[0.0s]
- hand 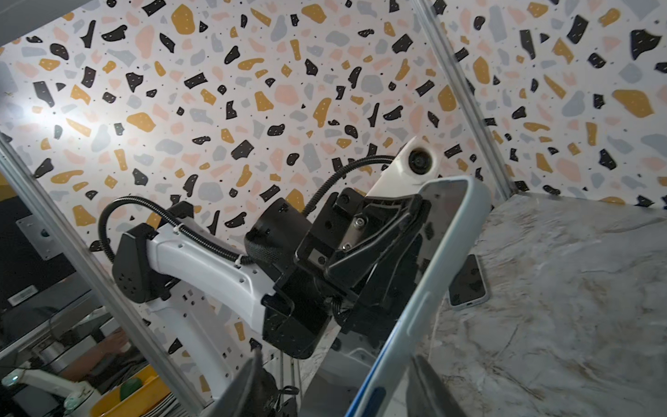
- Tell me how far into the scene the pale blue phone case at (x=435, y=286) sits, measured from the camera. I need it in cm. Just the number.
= 12.0
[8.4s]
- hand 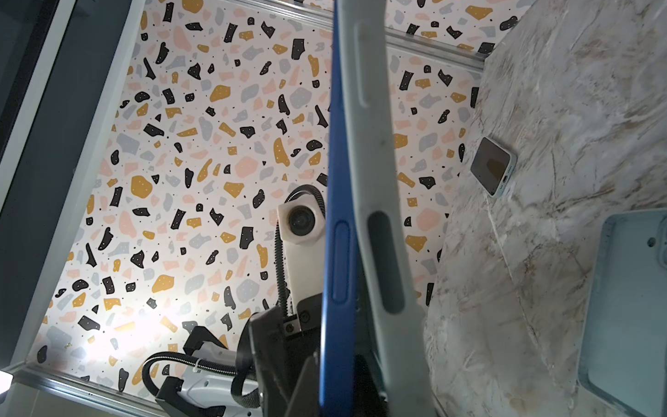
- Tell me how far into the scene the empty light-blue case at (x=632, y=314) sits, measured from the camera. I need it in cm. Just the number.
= 25.3
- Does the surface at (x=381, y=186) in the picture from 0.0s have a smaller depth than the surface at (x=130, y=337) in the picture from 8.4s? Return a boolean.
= True
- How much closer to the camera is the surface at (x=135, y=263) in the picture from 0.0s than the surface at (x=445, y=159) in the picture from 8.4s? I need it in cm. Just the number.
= 42.5
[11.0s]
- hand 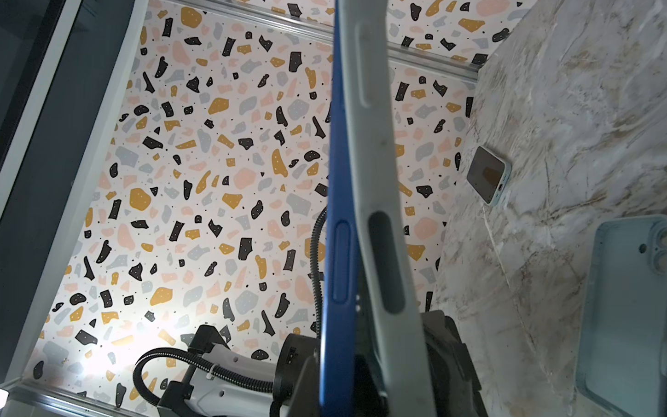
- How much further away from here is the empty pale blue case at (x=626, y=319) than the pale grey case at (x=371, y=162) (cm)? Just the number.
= 19.5
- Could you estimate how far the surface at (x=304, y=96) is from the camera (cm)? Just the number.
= 86.0
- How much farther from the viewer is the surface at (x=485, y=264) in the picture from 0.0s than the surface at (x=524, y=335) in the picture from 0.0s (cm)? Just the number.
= 19.0
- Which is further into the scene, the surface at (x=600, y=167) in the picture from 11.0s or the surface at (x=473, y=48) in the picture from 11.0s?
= surface at (x=473, y=48) in the picture from 11.0s
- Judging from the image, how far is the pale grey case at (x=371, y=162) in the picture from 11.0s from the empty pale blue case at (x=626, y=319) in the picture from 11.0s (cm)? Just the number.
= 31.9
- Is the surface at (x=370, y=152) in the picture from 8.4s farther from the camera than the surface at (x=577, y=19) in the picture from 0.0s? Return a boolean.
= False
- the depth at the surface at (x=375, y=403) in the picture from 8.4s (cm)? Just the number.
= 7.4
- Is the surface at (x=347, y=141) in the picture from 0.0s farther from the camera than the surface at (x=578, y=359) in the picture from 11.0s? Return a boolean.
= True
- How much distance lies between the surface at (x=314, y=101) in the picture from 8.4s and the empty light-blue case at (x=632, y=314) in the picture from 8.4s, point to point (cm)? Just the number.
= 75.1
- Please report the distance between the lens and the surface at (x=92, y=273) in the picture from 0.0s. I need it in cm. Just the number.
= 74.6
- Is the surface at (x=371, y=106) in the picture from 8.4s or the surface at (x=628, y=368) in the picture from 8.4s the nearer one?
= surface at (x=371, y=106) in the picture from 8.4s
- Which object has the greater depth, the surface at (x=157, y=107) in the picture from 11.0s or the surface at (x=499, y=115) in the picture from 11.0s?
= surface at (x=157, y=107) in the picture from 11.0s
